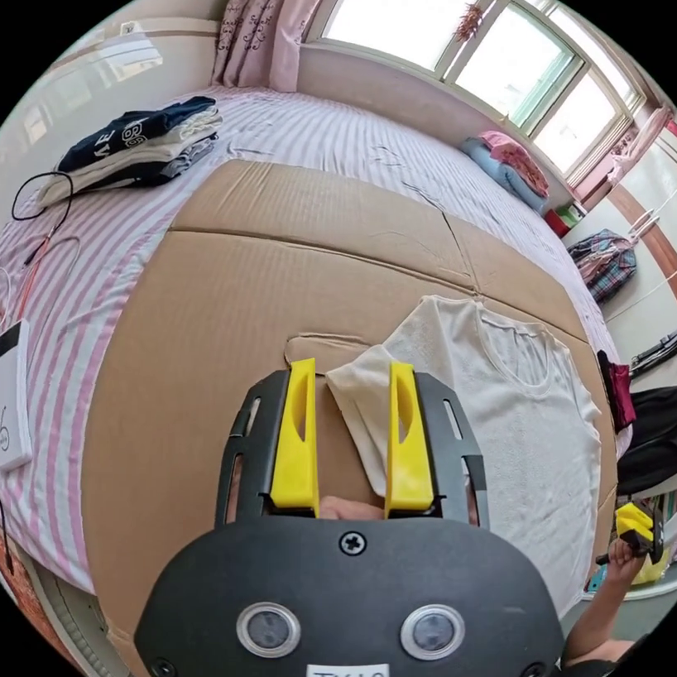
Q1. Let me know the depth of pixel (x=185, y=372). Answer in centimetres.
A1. ~19 centimetres

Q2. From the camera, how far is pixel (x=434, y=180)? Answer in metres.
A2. ~0.70 metres

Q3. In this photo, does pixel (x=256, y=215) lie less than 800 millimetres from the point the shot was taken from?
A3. yes

